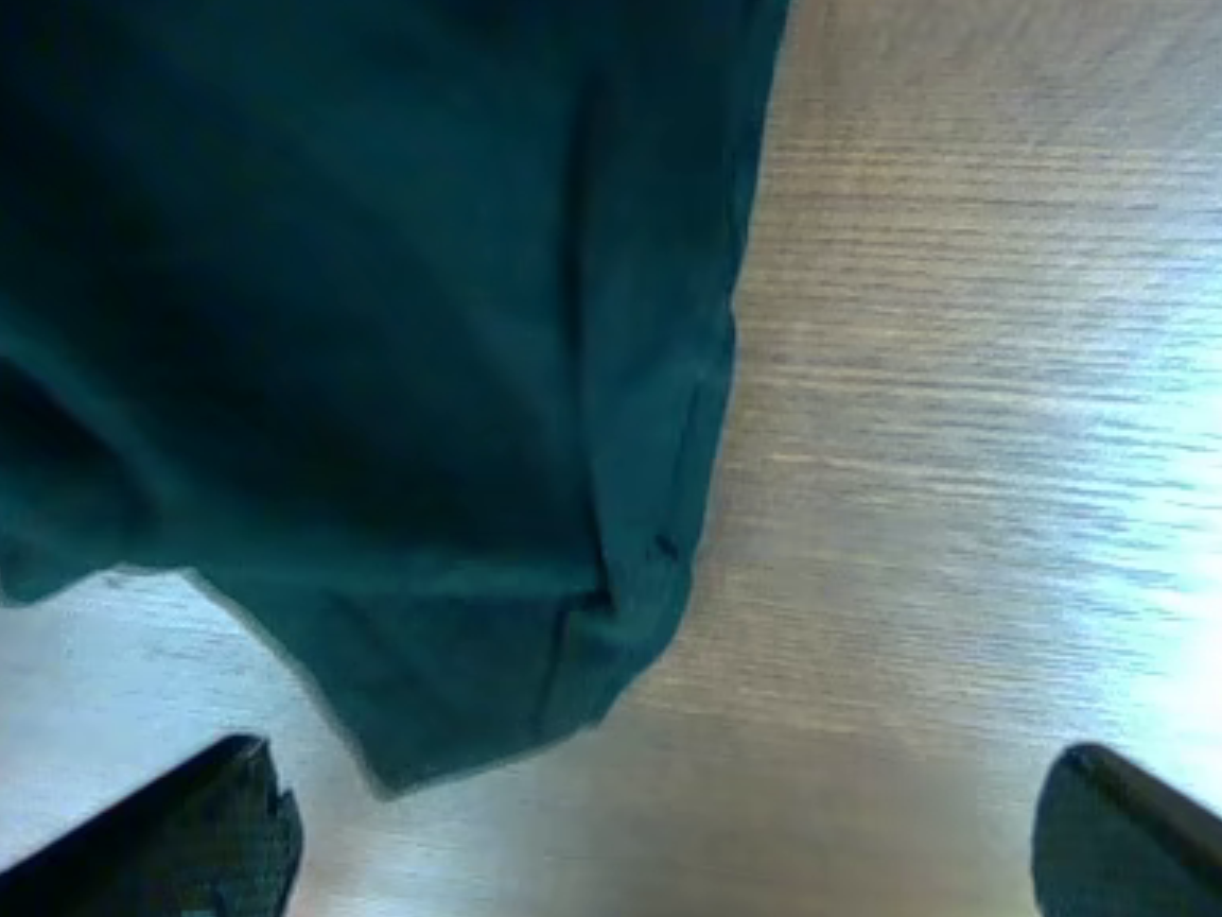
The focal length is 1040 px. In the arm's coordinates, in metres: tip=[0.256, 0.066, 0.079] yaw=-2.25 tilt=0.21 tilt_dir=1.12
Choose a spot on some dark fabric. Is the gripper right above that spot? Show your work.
Dark fabric: at (208, 160)
Going straight down, the gripper lands at: (778, 377)
Error right in the picture ≈ -0.101 m
Error up in the picture ≈ 0.031 m
Picture right, in the arm's axes = (cos(yaw), sin(yaw)) = (cos(-2.25), sin(-2.25)) = (-0.628, -0.778)
Picture up, in the arm's axes = (-sin(yaw), cos(yaw)) = (0.778, -0.628)
Move = error right × picture right + error up × picture up = -0.101 × (-0.628, -0.778) + 0.031 × (0.778, -0.628) = (0.088, 0.059) m
Goal = tip + move = (0.256, 0.066) + (0.088, 0.059) = (0.344, 0.125) m
Distance to move = √(0.088² + 0.059²) = 0.106 m
Lined up (within 0.02 m)? 0.106 ≥ 0.02, so no
